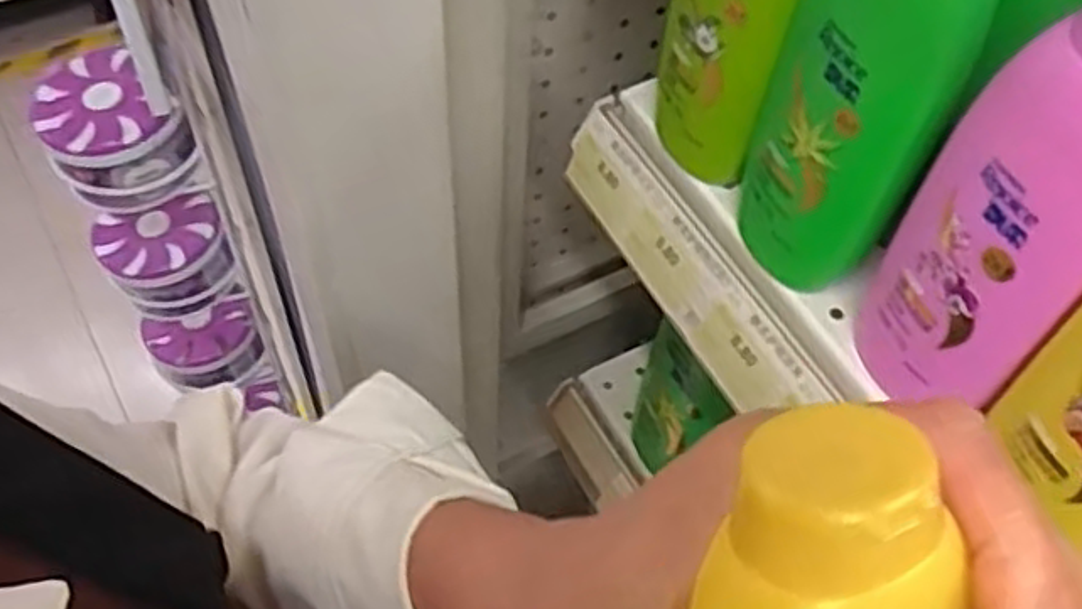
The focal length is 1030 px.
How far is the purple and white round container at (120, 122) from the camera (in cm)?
49.2
